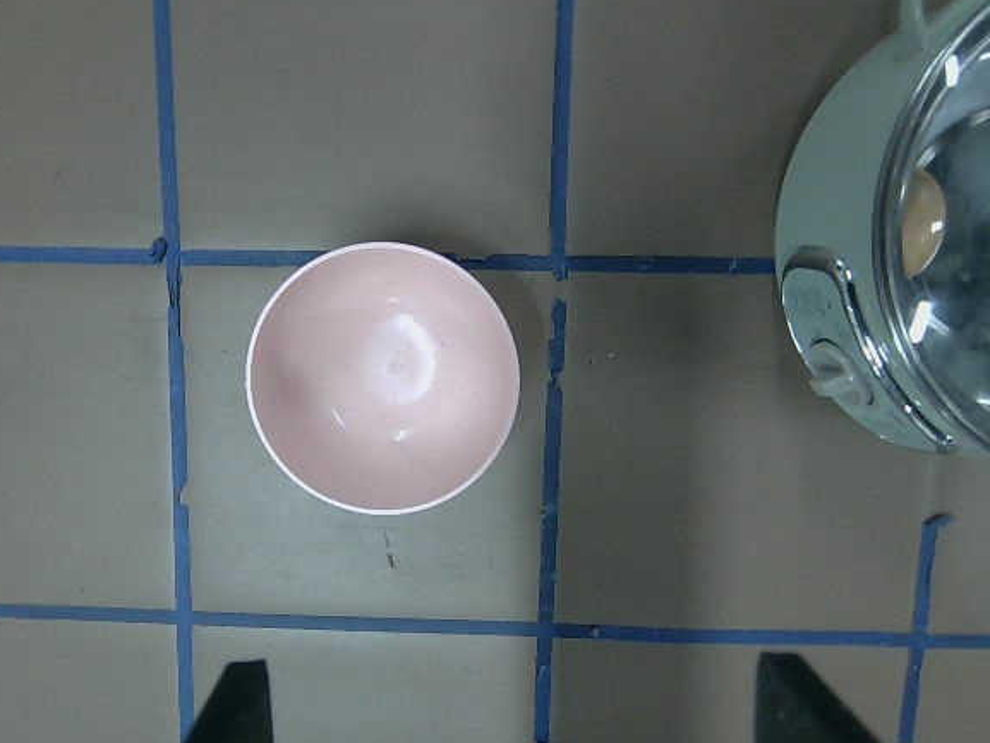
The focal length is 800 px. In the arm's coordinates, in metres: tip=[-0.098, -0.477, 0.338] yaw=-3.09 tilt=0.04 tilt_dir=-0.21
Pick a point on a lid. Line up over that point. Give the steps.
Lid: at (934, 186)
Going straight down, the gripper lands at: (490, 447)
Error right in the image ≈ 0.229 m
Error up in the image ≈ 0.132 m
Image right, in the arm's axes = (cos(yaw), sin(yaw)) = (cos(-3.09), sin(-3.09)) = (-0.999, -0.052)
Image up, in the arm's axes = (-sin(yaw), cos(yaw)) = (0.052, -0.999)
Move = error right × image right + error up × image up = 0.229 × (-0.999, -0.052) + 0.132 × (0.052, -0.999) = (-0.222, -0.144) m
Target = tip + move = (-0.098, -0.477) + (-0.222, -0.144) = (-0.320, -0.621) m
Length of the move = √((-0.222)² + (-0.144)²) = 0.265 m
Already lined up (within 0.02 m)? 0.265 ≥ 0.02, so no
